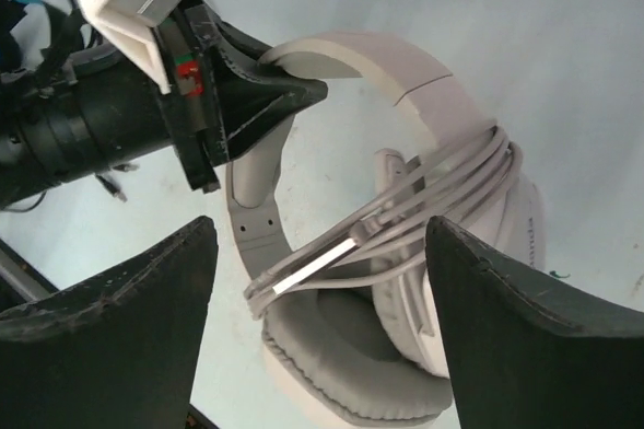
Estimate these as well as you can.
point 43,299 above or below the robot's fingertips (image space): Below.
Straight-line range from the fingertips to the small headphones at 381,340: 11 cm.
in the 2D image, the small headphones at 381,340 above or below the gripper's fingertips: Below.
